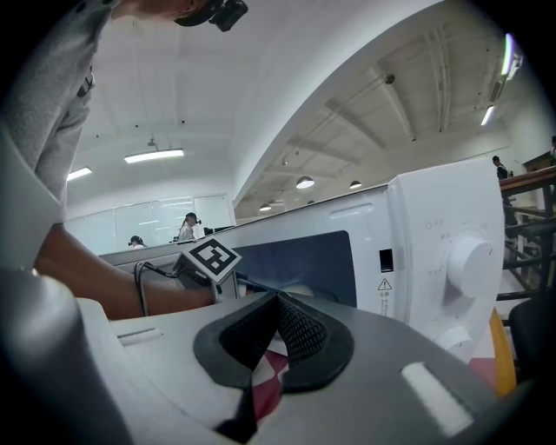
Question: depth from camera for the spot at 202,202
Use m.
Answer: approx. 3.234 m

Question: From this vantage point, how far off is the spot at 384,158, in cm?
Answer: approx. 362.5 cm

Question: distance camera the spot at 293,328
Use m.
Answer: approx. 0.079 m

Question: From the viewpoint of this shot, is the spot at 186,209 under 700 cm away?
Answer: yes

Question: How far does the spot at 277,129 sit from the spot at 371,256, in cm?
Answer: approx. 180.7 cm

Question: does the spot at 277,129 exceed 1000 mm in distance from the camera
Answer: yes

